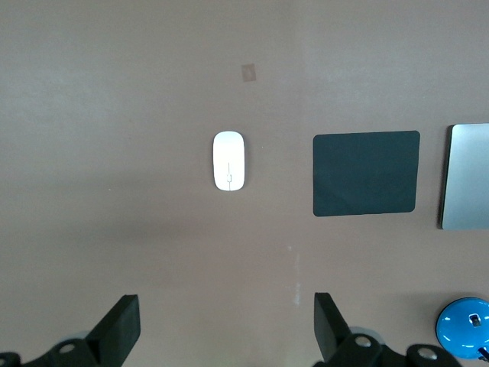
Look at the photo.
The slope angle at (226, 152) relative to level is 1°.
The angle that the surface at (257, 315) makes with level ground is 0°.
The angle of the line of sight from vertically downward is 12°.
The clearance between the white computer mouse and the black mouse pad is 13.2 cm.
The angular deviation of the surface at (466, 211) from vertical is 89°.
